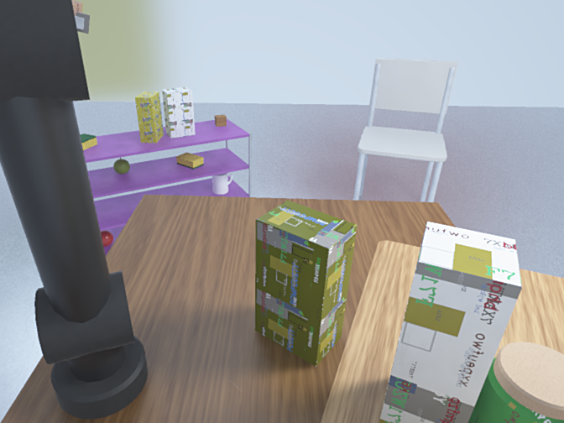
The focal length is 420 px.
When you look at this photo, can you tell me which of the two, the box located at [451, 325] or point [261, 238], is positioned farther away from the camera that took it? Tell me briefly.
Point [261, 238] is deeper.
Would point [530, 293] be farther from the viewpoint than point [123, 290]? (yes/no)
yes
Based on this photo, what's the distance between the jar located at [534, 388] and the box located at [451, 325]? Tell me briefly.
Roughly 8.4 centimetres in a straight line.
